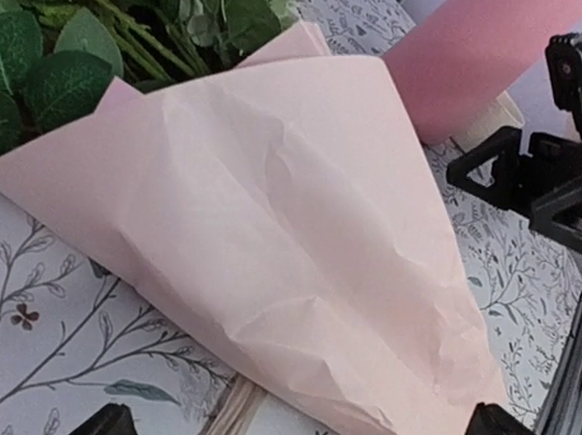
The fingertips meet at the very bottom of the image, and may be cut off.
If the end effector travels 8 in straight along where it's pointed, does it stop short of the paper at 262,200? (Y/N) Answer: N
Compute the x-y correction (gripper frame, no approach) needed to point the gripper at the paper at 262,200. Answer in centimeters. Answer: left 1.4, then up 2.3
